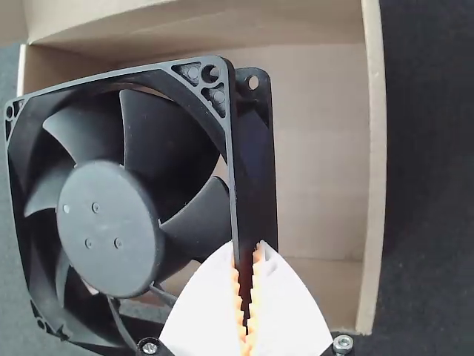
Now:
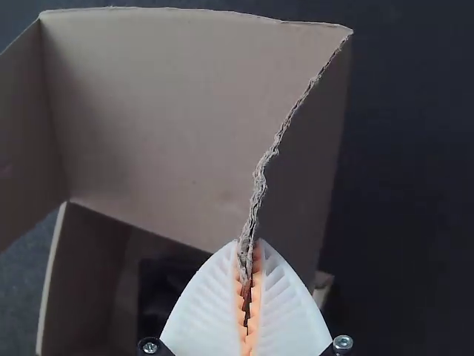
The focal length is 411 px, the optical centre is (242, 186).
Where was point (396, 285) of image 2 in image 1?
[451, 37]
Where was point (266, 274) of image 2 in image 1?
moved
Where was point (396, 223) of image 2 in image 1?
out of view
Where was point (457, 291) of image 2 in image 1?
out of view
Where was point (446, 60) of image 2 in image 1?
out of view
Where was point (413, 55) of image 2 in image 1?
out of view
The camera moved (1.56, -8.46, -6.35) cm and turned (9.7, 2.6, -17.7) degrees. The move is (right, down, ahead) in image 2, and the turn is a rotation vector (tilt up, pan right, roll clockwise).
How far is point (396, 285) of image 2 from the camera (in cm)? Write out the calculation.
In image 1: (451, 37)
Lens distortion: too large to triangulate
Estimated depth ≈ 26.7 cm
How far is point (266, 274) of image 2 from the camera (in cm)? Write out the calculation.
In image 1: it moved, so can't triangulate
Estimated depth ≈ 12.4 cm
